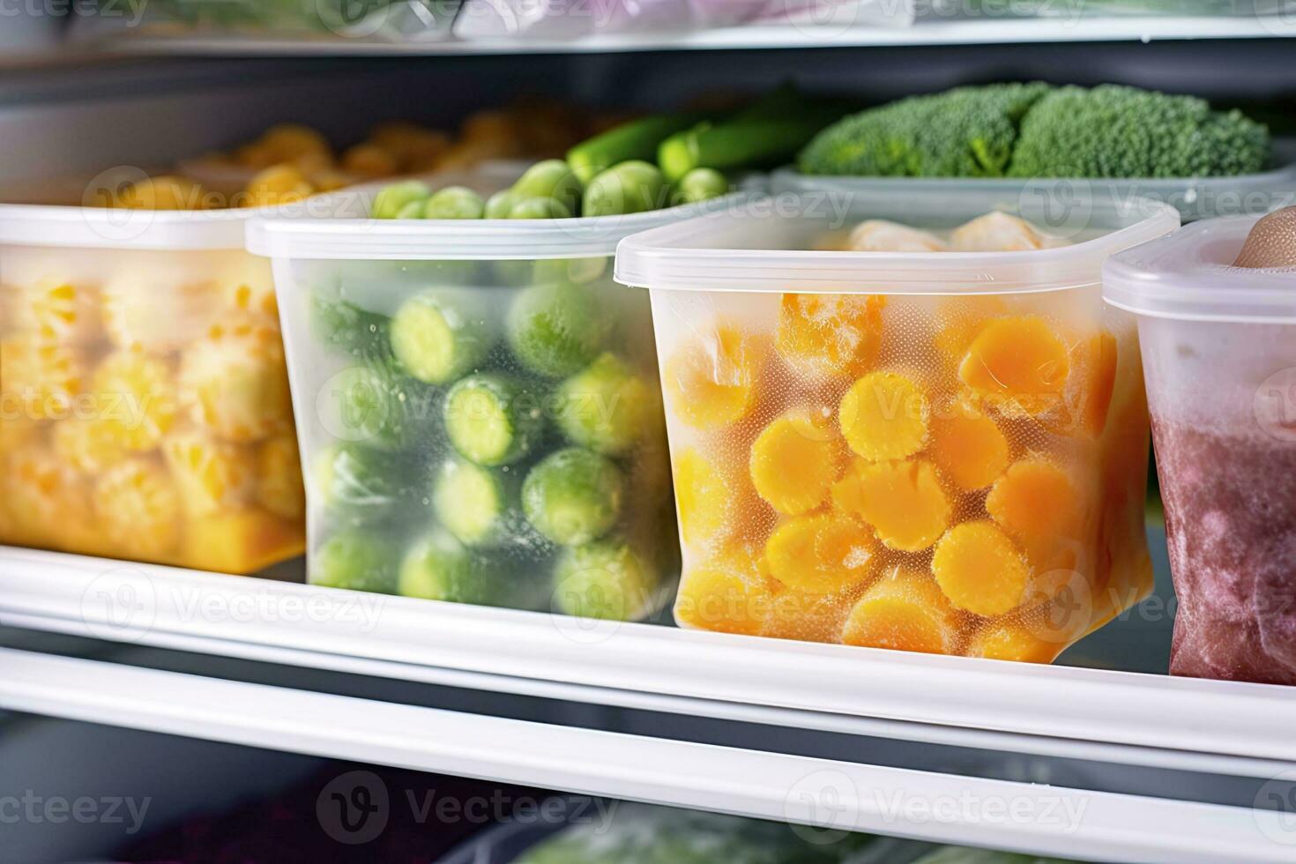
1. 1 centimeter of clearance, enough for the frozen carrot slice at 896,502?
no
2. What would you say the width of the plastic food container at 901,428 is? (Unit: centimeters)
My estimate is 15.7 centimeters.
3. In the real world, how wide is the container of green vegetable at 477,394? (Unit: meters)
About 0.152 meters, judging by the image.
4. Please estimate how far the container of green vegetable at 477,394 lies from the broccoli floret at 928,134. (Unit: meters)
Best guess: 0.190 meters.
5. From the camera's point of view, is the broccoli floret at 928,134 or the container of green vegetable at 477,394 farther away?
The broccoli floret is further away.
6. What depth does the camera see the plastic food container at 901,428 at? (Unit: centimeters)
That's 50.2 centimeters.
